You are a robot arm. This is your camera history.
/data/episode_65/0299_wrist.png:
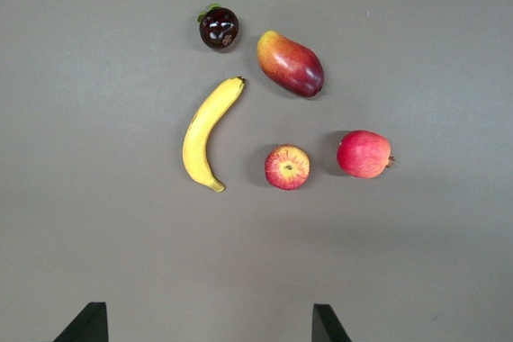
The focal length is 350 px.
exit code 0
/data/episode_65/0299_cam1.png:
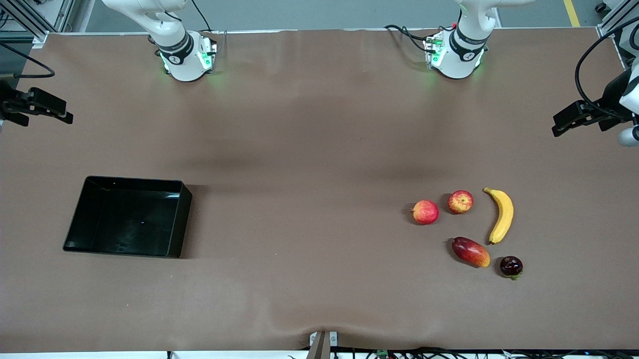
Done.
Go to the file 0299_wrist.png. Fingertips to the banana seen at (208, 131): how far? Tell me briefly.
Around 43.3 cm to the banana seen at (208, 131).

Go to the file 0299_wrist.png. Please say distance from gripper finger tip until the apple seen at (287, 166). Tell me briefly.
Estimated at 39.7 cm.

